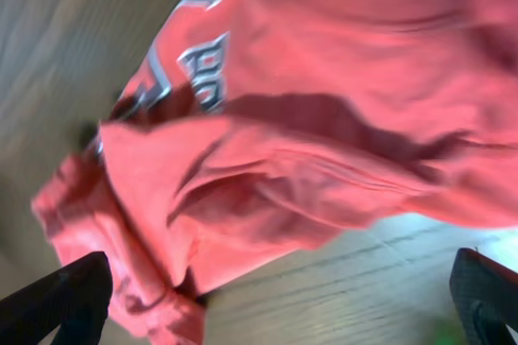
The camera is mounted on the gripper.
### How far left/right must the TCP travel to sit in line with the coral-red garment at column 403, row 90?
right by 5.2 centimetres

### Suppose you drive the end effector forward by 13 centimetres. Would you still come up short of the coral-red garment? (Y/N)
N

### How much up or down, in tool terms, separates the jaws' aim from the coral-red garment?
up by 3.5 centimetres

